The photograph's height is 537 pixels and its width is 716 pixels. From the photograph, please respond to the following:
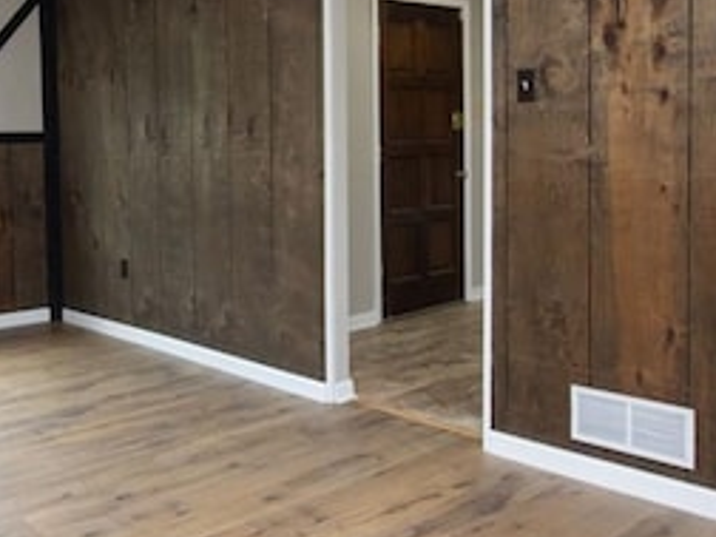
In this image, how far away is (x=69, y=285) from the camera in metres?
5.88

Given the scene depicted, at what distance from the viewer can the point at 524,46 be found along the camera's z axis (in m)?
3.39

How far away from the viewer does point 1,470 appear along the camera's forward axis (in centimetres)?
320

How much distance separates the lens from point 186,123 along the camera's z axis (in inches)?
190

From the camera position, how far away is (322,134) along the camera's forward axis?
13.6ft

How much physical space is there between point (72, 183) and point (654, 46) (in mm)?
4005

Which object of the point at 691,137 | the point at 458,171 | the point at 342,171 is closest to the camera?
the point at 691,137

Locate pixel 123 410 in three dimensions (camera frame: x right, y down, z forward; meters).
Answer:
(-1.14, 0.69, 4.01)

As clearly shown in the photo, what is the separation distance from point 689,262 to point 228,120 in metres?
2.43

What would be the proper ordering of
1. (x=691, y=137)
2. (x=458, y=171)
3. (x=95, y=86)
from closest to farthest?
(x=691, y=137) → (x=95, y=86) → (x=458, y=171)

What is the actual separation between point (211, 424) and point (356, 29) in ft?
9.51

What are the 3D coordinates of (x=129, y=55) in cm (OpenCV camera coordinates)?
(-145, -135, 510)

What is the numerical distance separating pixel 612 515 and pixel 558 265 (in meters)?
0.88

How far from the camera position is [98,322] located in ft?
18.5

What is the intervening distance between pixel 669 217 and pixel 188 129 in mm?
2679

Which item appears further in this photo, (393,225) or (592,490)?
(393,225)

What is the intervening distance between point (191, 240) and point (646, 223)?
2.58 meters

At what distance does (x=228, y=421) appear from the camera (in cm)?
393

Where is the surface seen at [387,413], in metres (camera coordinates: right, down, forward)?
(0.10, 0.67, 4.14)

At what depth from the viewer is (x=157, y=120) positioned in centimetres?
499

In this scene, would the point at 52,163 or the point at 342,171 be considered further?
the point at 52,163

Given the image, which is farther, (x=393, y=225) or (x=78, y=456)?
(x=393, y=225)

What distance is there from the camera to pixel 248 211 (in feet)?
14.9
